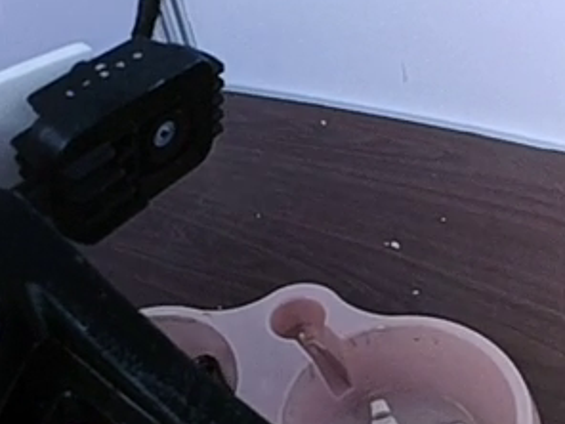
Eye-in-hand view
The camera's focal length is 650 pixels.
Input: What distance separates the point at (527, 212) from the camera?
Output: approx. 19.6 in
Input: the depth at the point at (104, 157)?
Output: approx. 5.7 in
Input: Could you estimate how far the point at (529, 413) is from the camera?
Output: approx. 11.7 in
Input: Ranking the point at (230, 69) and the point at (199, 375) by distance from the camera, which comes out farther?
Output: the point at (230, 69)
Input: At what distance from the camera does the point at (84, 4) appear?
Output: approx. 27.9 in
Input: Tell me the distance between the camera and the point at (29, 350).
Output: approx. 3.8 in
